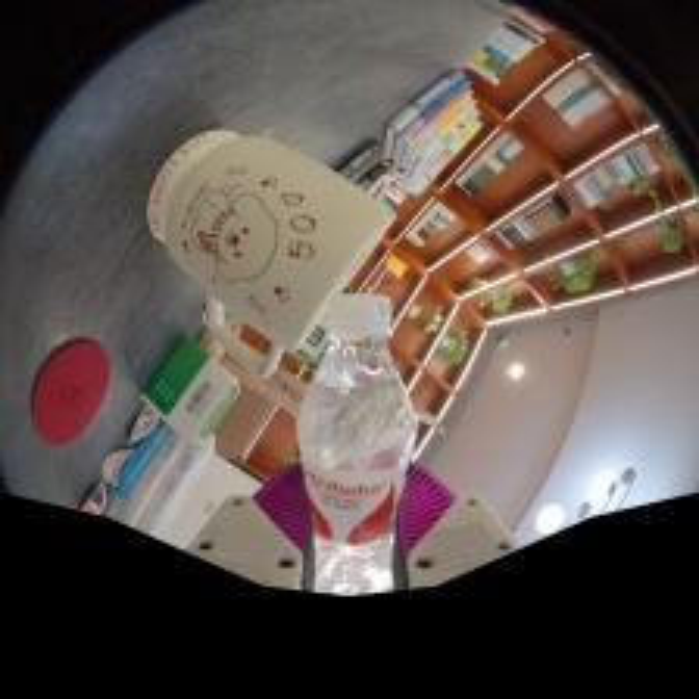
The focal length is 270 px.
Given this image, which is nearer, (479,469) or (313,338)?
(313,338)

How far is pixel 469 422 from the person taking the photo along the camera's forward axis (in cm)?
223.7

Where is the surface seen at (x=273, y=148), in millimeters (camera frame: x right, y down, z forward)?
(-34, -89, 93)

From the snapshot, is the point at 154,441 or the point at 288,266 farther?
the point at 154,441

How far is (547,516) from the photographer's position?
1.009 m

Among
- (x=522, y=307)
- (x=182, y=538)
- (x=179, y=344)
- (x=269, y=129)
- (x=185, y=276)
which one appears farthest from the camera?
(x=522, y=307)

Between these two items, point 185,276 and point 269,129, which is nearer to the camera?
point 269,129

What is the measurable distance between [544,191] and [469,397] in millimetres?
1973

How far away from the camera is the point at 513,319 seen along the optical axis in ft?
7.282

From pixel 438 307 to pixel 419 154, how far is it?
2372 mm

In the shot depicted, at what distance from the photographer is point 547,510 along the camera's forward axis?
104.1 centimetres

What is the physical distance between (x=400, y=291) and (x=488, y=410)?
137.7 centimetres

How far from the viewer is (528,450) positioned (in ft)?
4.918

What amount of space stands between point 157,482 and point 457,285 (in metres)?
2.889

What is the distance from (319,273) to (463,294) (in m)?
2.630

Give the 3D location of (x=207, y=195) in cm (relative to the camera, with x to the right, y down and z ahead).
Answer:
(-5.7, -6.2, 8.6)

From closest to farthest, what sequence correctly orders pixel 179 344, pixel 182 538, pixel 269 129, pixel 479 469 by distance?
pixel 269 129
pixel 179 344
pixel 182 538
pixel 479 469

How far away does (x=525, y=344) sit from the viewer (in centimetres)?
213.6

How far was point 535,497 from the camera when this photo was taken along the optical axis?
47.34 inches

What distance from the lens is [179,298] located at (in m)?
0.195

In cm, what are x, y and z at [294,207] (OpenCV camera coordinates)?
(-2.0, -5.1, 8.8)

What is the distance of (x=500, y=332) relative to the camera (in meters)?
2.513

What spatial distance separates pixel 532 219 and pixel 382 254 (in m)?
1.499
